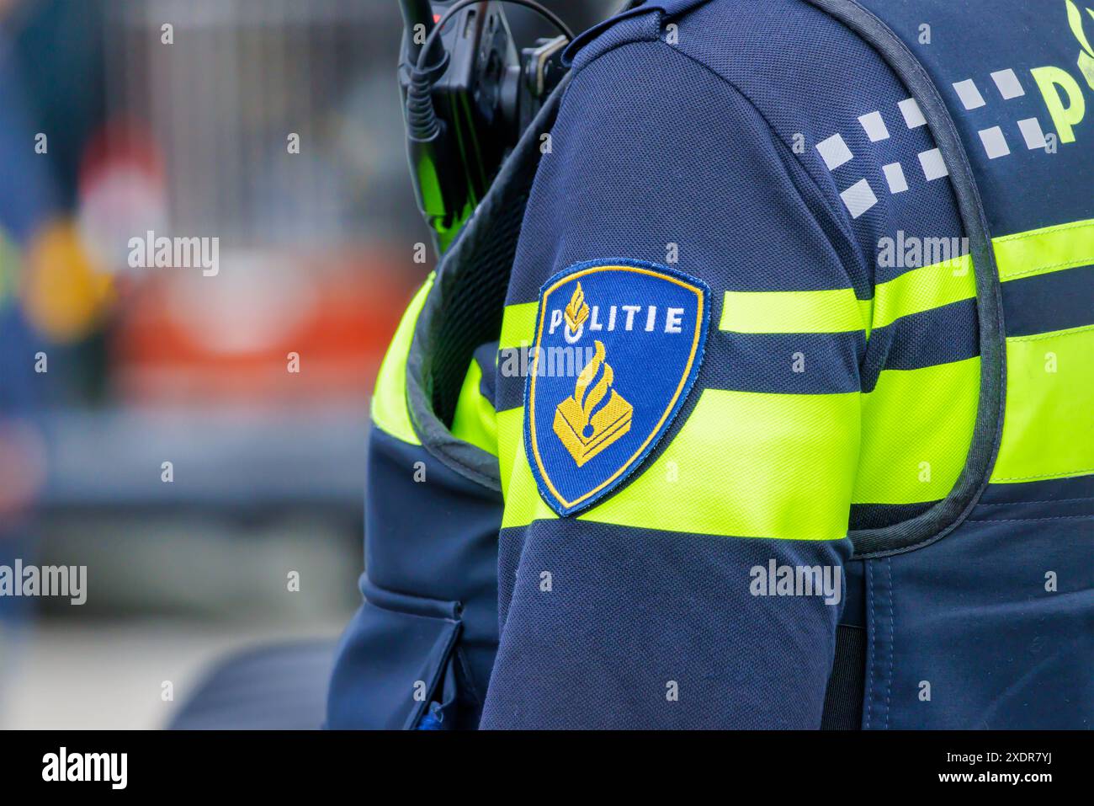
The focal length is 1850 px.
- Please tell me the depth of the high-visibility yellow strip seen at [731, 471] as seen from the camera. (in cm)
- 76.1 cm.
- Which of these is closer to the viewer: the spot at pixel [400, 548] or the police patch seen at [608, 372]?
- The police patch seen at [608, 372].
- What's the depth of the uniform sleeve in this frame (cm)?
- 76.3 cm.
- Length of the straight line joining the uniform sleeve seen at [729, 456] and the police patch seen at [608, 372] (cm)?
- 6.3 cm.
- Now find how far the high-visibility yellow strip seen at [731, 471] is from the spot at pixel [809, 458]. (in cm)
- 3.3 cm.
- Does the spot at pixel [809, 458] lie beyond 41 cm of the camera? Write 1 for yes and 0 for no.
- 1
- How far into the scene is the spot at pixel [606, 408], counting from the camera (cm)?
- 77.9 cm.
